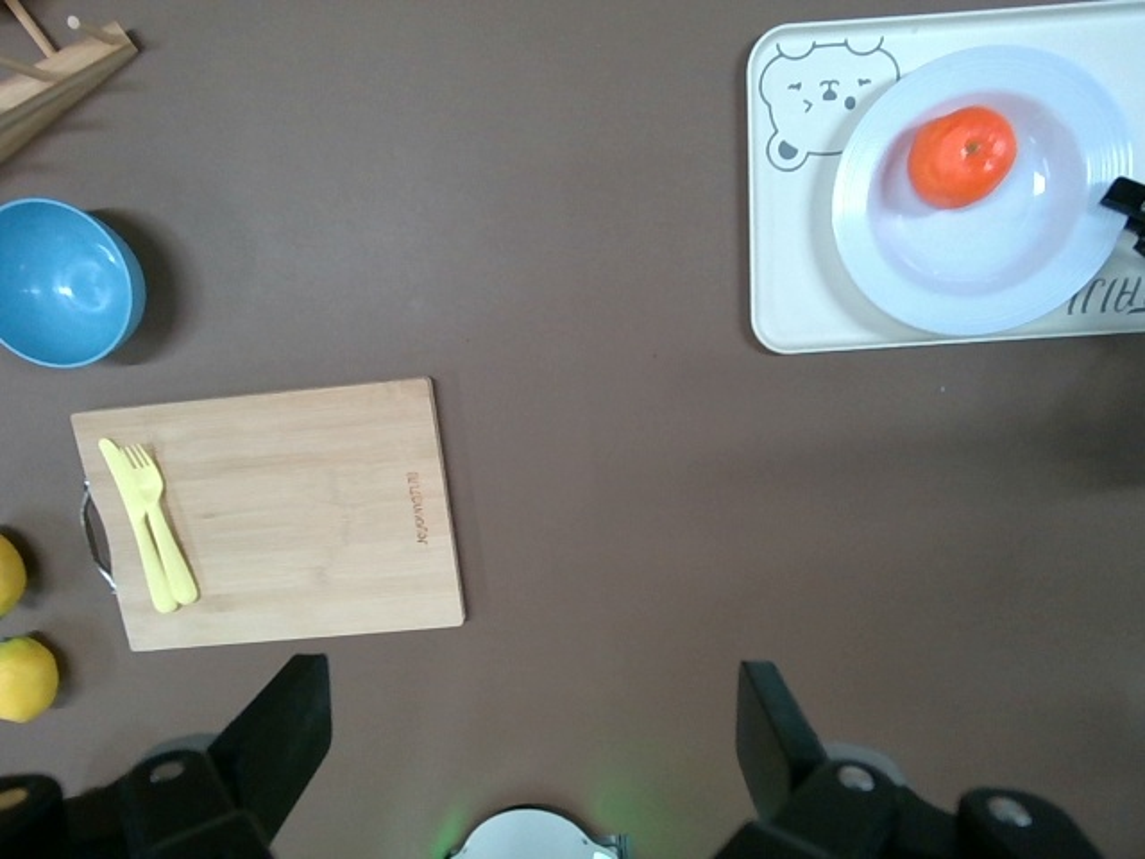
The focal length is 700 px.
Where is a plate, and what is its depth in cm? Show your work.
Location: (1056, 269)
Edges: (982, 47), (982, 333)
Apparent size = 333 − 47 = 286 px
Actual size ≈ 23.4 cm
Distance = focal length × actual size / apparent size = 700 × 23.4 / 286 = 57.3 cm
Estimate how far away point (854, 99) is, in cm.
57.4
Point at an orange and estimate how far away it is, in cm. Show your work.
Location: (965, 154)
Edges: (945, 115), (980, 200)
Apparent size = √((980 − 945)² + (200 − 115)²) = 92 px
Actual size ≈ 7.2 cm
Distance = focal length × actual size / apparent size = 700 × 7.2 / 92 = 54.8 cm
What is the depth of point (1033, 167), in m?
0.585
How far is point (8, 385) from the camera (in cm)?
63.2
